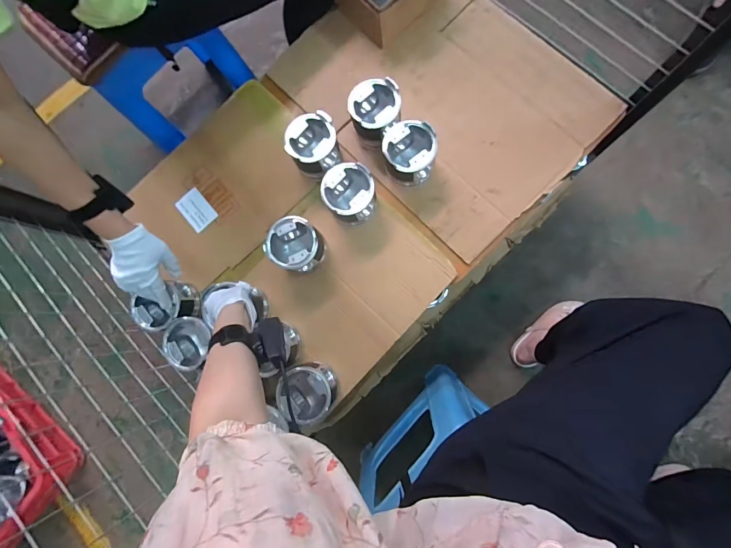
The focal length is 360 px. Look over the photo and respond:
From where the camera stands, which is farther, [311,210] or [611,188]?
[611,188]

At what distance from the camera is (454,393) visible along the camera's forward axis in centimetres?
77.9

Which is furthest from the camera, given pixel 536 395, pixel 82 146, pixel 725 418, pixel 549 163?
pixel 82 146

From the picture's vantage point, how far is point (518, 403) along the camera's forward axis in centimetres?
49.5

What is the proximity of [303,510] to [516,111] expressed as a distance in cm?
77.4

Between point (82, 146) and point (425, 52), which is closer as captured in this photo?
point (425, 52)

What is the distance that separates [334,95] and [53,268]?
63.2 centimetres

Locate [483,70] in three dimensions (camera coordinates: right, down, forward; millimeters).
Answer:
(245, -421, 742)

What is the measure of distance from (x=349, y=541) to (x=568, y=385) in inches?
15.79

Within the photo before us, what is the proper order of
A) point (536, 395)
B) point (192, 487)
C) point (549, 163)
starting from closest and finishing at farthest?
point (192, 487) < point (536, 395) < point (549, 163)

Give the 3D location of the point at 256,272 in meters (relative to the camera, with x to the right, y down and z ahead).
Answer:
(-0.231, -0.004, 0.759)

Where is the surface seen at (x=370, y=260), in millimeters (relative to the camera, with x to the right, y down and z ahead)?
(11, -27, 736)

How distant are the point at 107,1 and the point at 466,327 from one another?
3.367 feet

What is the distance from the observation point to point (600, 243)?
997 millimetres

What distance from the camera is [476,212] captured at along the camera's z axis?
28.60 inches

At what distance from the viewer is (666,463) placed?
93.1 centimetres

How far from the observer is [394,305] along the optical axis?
0.724 metres

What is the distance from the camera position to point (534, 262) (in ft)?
3.386

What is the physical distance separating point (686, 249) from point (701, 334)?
0.615 meters

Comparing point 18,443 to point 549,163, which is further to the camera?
point 18,443

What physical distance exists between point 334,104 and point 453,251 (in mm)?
418

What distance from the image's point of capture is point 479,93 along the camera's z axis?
2.407ft

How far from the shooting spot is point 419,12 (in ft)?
2.562
